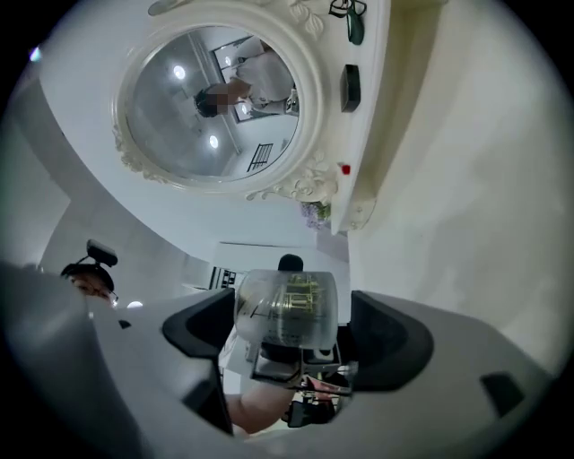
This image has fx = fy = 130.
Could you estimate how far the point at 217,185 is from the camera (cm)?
I'd say 46.2 centimeters.
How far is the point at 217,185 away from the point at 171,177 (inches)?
I get 7.9 inches.
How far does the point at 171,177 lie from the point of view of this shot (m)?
Maybe 0.414 meters.
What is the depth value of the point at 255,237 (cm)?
Depth: 101.7 centimeters.
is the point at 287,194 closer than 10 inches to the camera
No.
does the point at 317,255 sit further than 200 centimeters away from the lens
No.
